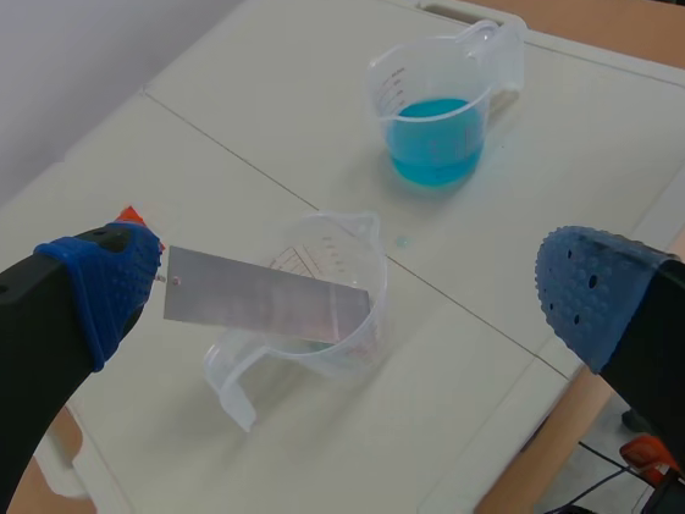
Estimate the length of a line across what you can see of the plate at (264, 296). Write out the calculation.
Actual span ≈ 4.2 cm
Edge pixels: (260, 331), (272, 268)
Span in pixels = sqrt((272 - 260)^2 + (331 - 268)^2) = 64 px
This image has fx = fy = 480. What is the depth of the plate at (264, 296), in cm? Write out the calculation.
Depth = focal length * actual span / span in pixels = 480 * 4.2 / 64 = 31.5 cm
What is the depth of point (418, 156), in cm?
35.7
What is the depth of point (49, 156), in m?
0.700
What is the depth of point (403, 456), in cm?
29.1
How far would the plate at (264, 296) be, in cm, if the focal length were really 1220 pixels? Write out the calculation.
Depth = focal length * actual span / span in pixels = 1220 * 4.2 / 64 = 80.1 cm
